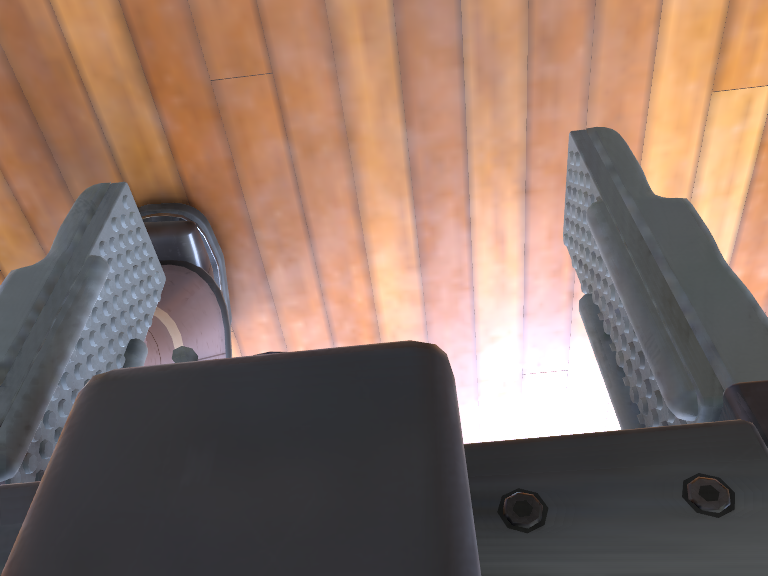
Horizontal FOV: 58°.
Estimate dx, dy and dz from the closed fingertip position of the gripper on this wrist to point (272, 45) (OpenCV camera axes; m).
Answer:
(-0.096, -0.206, 0.482)

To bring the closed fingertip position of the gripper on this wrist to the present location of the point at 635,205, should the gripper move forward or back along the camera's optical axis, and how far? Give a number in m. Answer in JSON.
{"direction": "back", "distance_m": 0.037}

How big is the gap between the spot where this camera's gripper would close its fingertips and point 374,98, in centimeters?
54.3

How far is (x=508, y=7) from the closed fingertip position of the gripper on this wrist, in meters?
0.533

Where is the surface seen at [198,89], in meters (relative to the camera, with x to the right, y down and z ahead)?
(-0.178, -0.190, 0.664)

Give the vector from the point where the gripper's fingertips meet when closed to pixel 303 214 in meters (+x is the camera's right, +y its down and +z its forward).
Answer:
(-0.081, -0.062, 0.600)

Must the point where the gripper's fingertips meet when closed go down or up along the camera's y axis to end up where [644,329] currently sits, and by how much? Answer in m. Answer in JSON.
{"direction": "down", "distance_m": 0.024}

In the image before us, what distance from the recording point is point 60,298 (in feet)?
0.395

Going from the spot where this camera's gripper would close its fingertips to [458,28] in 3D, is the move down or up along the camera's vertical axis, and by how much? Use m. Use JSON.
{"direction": "up", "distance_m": 0.219}

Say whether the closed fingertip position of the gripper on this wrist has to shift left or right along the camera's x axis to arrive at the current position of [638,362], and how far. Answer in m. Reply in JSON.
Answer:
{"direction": "right", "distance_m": 0.048}

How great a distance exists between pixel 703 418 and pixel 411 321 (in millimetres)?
770

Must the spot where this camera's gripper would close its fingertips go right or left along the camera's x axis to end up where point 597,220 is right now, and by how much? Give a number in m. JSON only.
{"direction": "right", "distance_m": 0.044}

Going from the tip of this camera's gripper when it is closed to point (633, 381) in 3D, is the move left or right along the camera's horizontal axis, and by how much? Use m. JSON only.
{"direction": "right", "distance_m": 0.048}

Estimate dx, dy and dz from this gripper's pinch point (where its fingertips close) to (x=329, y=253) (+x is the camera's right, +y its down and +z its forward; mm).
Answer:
(-55, -22, 634)

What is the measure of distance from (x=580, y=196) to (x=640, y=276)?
0.036m

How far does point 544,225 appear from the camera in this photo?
2.534 feet

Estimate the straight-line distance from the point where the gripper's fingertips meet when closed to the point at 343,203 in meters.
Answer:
0.597

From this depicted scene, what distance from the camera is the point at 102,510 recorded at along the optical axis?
0.047m

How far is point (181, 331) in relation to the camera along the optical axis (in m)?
0.611

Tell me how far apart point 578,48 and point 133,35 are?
0.410 metres
